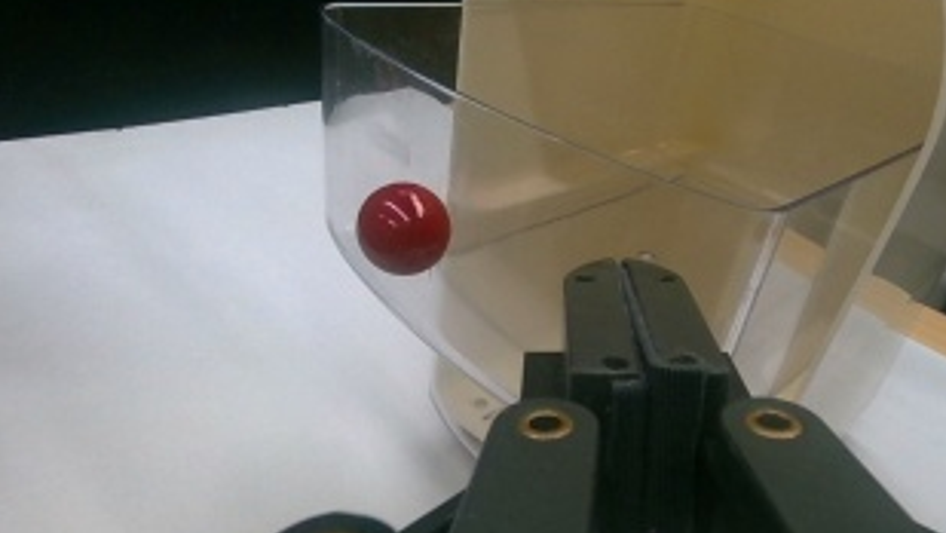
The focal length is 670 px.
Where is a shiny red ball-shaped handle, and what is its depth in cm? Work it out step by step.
Pixel: (402, 219)
Endpoints: (359, 228), (448, 228)
Size in pixels = 448 - 359 = 89 px
True size ≈ 1.4 cm
Distance from the camera = focal length · true size / size in pixels = 670 · 1.4 / 89 = 10.5 cm
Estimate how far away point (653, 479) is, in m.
0.076
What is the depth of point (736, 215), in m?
0.083
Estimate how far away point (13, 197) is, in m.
0.357
